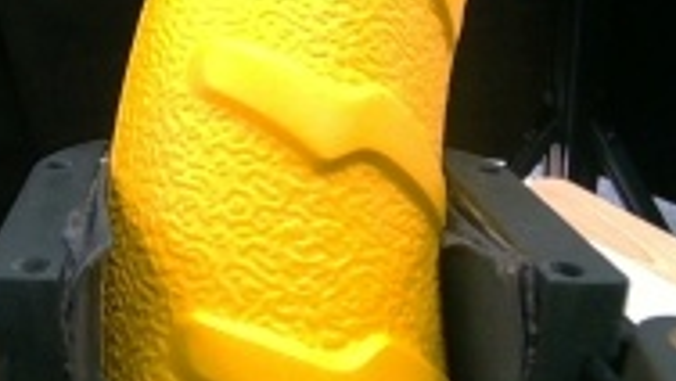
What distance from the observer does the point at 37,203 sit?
85 mm

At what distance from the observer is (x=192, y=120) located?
0.268 feet

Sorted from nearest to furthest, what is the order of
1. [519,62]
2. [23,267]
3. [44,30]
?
[23,267] → [44,30] → [519,62]

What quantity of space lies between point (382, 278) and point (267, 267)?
0.012m

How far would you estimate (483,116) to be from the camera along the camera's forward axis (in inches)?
63.62

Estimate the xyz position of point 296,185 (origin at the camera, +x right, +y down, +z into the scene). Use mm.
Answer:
(-4, -1, 80)

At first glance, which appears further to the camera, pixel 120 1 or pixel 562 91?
pixel 562 91

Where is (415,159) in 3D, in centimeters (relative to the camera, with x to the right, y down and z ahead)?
(0.8, -0.3, 8.5)

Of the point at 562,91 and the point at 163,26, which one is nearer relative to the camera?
the point at 163,26

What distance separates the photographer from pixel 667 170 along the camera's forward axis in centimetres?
155.7

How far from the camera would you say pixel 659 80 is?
1.501 m

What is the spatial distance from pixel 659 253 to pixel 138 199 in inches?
24.51

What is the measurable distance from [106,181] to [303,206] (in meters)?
0.026

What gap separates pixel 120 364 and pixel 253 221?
2.2 cm

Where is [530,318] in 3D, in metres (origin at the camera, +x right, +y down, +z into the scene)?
(0.018, 0.012, 0.080)

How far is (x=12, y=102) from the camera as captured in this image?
1187 millimetres

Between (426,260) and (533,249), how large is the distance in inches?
0.44

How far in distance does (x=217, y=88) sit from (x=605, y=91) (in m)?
1.610

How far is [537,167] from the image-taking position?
1.687 meters

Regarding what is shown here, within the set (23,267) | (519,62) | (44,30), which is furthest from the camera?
(519,62)

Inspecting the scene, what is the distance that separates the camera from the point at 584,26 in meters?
1.513

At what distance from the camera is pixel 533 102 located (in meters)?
1.643

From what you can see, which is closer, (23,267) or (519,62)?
(23,267)
